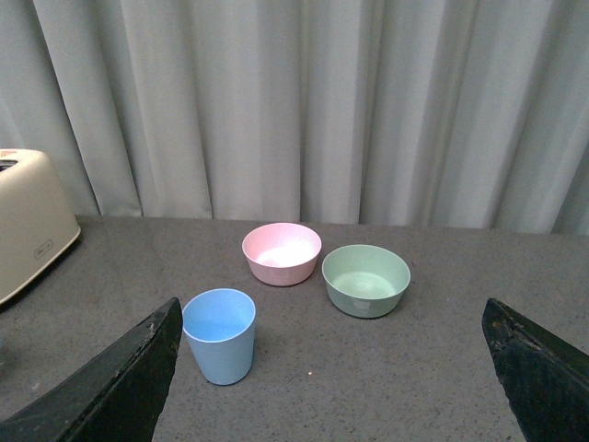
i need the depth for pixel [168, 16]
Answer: 52.1cm.
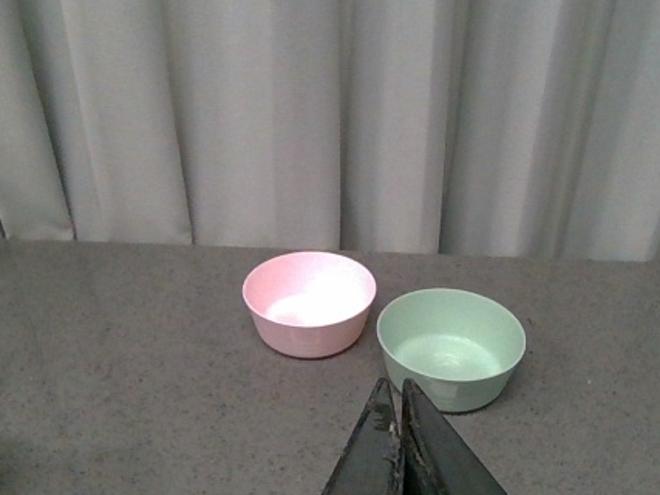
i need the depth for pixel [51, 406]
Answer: 48.8cm.
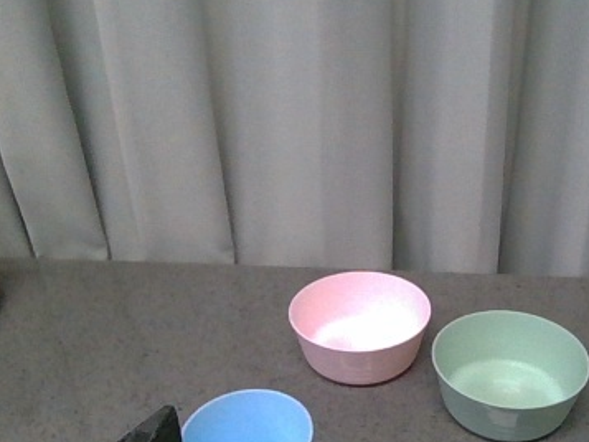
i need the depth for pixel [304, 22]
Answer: 58.4cm.
